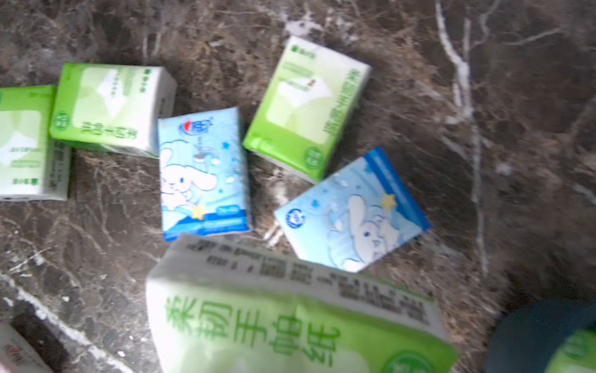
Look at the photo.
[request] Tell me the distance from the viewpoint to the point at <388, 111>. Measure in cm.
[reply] 22.3 cm.
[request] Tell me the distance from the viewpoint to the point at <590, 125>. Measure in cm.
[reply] 21.0 cm.
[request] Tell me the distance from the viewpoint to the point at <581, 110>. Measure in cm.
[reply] 21.2 cm.
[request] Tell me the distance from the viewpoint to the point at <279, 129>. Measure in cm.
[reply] 19.9 cm.
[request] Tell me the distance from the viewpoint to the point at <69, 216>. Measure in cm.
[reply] 23.7 cm.
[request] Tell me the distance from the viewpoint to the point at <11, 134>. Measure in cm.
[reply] 21.7 cm.
